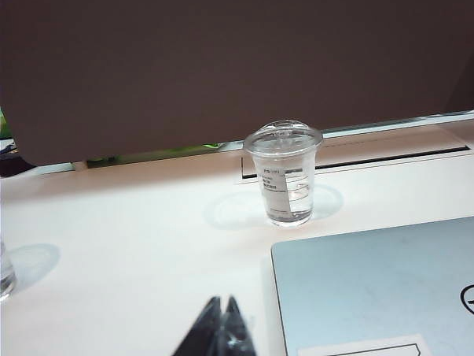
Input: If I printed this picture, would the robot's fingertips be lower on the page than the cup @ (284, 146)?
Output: Yes.
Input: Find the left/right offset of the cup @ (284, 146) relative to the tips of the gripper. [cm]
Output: Right: 3.5 cm.
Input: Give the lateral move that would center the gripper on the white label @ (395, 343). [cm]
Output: Right: 10.5 cm.
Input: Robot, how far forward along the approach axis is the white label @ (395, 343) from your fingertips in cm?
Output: 9.8 cm.
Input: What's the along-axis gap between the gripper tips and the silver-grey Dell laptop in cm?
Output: 15.6 cm.
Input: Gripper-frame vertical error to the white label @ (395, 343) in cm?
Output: Down: 15.1 cm.
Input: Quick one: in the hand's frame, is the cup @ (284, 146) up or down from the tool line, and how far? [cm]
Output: Down: 9.1 cm.
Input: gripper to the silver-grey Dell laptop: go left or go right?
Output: Right.
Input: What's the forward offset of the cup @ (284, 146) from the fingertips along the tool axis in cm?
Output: 29.1 cm.
